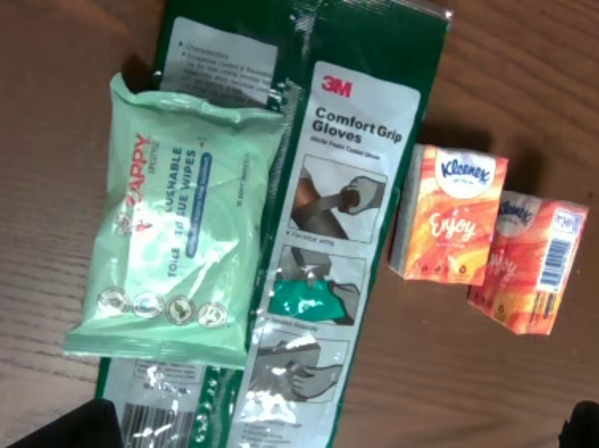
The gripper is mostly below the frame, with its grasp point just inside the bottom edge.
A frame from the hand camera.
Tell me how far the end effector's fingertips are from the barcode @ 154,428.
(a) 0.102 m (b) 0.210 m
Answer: b
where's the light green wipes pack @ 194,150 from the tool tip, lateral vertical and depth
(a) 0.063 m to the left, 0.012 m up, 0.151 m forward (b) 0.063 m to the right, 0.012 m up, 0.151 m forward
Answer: a
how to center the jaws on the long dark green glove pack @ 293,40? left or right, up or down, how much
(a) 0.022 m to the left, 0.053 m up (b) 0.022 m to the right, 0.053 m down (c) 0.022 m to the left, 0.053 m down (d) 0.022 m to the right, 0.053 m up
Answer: a
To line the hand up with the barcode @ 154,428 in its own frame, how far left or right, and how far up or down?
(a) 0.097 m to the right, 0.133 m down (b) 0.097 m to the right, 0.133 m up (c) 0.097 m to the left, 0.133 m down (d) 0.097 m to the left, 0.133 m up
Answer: c
